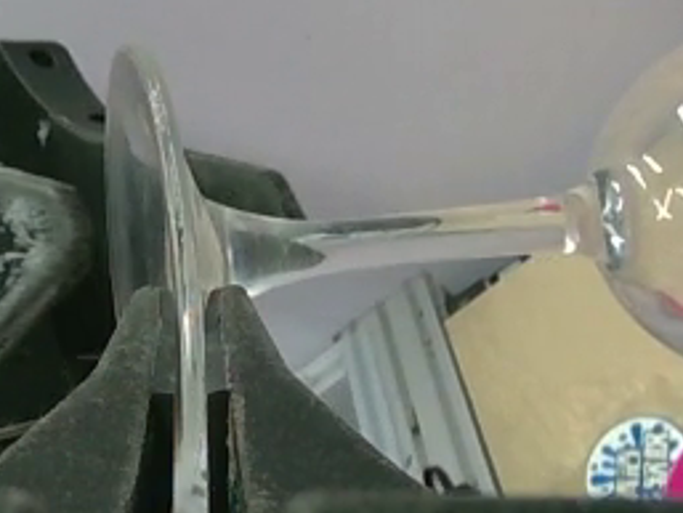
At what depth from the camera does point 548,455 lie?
68.9 centimetres

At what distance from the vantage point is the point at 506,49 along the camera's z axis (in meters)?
0.728

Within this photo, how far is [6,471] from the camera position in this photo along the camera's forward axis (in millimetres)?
81

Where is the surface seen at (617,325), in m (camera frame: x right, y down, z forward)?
(0.176, 0.044, 0.707)

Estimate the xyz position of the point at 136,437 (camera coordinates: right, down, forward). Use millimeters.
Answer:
(-18, 16, 90)

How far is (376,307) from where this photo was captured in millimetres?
879

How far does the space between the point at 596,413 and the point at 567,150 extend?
0.675 feet

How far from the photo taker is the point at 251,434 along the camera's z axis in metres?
0.091

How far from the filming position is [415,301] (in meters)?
0.848

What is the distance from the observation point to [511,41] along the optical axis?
0.723 meters

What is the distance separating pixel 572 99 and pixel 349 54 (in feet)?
0.540

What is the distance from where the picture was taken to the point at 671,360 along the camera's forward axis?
664mm

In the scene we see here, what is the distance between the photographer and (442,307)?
840 mm

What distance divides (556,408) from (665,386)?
0.254 ft

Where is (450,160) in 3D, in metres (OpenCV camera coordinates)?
(0.078, -0.071, 0.786)
